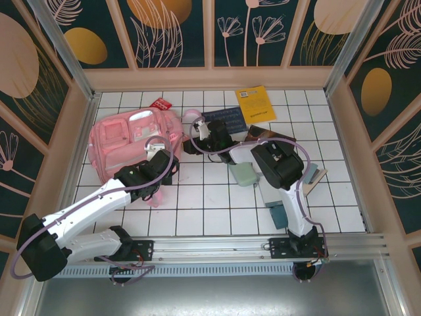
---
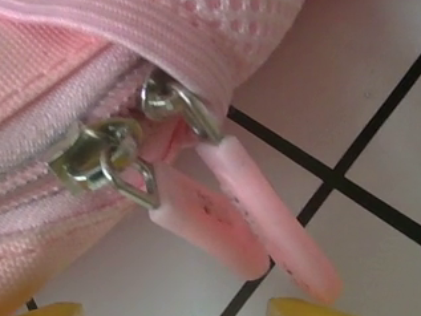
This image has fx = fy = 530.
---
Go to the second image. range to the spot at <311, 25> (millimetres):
170
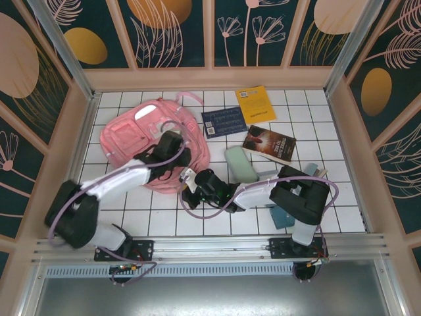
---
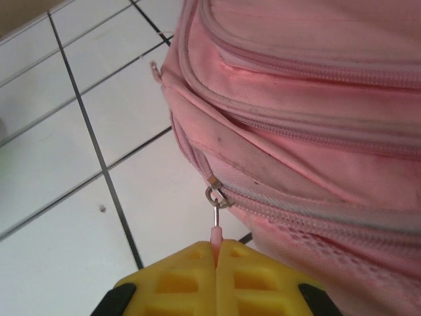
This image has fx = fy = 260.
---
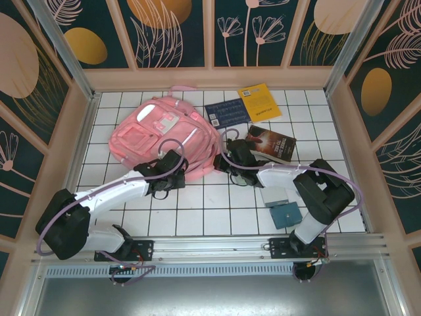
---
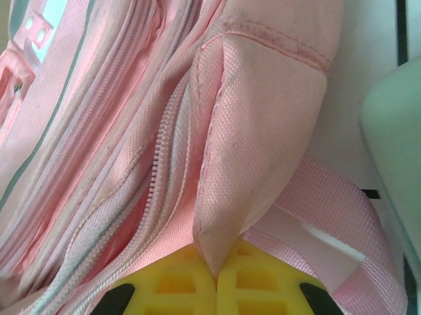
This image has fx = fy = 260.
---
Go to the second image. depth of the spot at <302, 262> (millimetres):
106
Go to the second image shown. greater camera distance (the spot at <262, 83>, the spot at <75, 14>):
spot at <262, 83>
